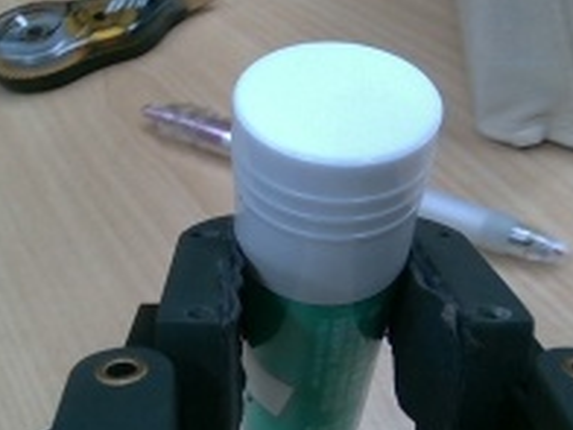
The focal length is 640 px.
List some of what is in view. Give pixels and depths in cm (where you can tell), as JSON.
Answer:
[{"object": "slim pen", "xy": [463, 220]}, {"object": "desk", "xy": [10, 244], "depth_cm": 20.0}, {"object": "upright glue stick", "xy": [320, 244], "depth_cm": 7.7}, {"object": "correction-tape dispenser", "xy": [77, 24], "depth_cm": 26.4}]

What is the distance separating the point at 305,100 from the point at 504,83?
0.141 m

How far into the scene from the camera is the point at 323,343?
0.290 ft

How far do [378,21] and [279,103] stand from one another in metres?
0.211

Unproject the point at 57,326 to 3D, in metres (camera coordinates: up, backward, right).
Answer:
(-0.031, -0.177, -0.065)

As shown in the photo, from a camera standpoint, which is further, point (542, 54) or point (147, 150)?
point (147, 150)

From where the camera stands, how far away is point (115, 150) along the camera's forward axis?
8.95 inches

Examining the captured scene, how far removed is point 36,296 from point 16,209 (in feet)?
0.134

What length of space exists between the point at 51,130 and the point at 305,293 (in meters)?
0.187

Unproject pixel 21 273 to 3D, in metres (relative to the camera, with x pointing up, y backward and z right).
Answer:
(-0.018, -0.191, -0.081)

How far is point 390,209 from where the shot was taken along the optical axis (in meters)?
0.076

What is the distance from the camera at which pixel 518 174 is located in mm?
204

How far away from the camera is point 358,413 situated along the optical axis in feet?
0.361

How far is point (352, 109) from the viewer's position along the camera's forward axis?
7.5cm

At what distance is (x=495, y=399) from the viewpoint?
0.246ft

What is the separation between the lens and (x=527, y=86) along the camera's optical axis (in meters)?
0.196

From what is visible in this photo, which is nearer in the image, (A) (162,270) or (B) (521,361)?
(B) (521,361)

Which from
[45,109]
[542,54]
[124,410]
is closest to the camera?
[124,410]
